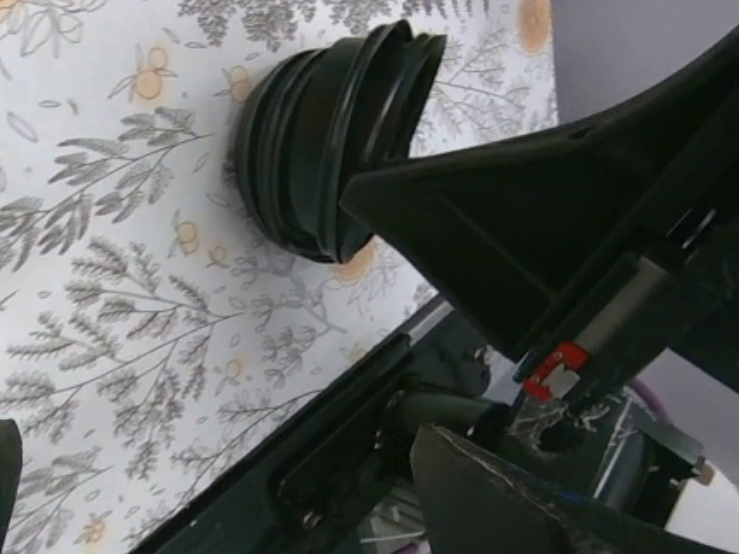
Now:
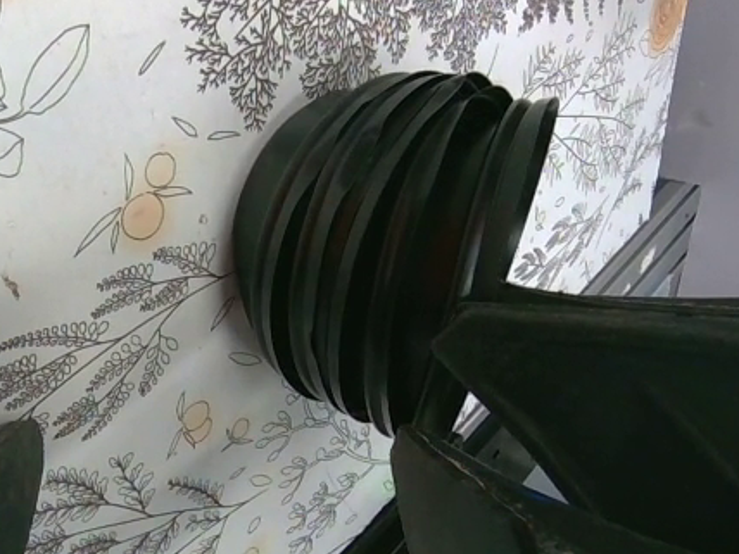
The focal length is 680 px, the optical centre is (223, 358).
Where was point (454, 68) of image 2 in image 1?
[354, 33]
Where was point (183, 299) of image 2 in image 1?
[175, 145]
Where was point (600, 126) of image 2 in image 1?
[490, 100]
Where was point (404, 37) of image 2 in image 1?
[312, 6]
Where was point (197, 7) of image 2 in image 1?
out of view
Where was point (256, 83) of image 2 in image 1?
[214, 18]
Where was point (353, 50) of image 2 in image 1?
[276, 9]
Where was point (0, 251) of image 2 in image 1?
[68, 84]
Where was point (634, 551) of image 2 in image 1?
on the gripper
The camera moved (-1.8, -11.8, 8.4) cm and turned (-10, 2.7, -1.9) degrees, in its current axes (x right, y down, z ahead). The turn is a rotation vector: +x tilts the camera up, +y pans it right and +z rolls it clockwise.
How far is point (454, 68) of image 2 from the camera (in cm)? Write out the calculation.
In image 1: (354, 33)
Lens distortion: small
Without the rotation = (354, 33) rotated by (10, -2.7, 1.9) degrees = (347, -119)
Disparity in y = -119 - 68 = -187 px
Pixels from centre = -119 - 358 = -477 px
Depth = (focal length * move down - pixels from centre * move ahead) / disparity = (680 * (-11.8) - (-477) * 8.4) / (-187) = (-8024 - (-4006.8)) / (-187) = -4017.2 / (-187) = 21.5 cm
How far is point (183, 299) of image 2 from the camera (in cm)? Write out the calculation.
In image 1: (175, 145)
Lens distortion: small
Without the rotation = (175, 145) rotated by (10, -2.7, 1.9) degrees = (147, 2)
Disparity in y = 2 - 299 = -297 px
Pixels from centre = 2 - 358 = -356 px
Depth = (focal length * move down - pixels from centre * move ahead) / disparity = (680 * (-11.8) - (-356) * 8.4) / (-297) = (-8024 - (-2990.4)) / (-297) = -5033.6 / (-297) = 16.9 cm
